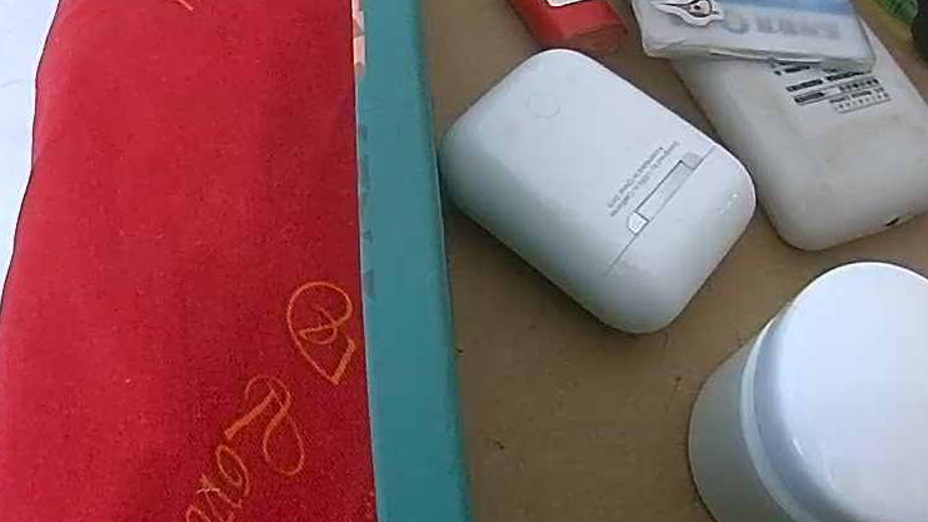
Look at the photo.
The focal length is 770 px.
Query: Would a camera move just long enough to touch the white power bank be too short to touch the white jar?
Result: No.
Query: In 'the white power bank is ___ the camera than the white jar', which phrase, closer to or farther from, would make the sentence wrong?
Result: Closer to.
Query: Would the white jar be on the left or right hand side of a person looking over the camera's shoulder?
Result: Right.
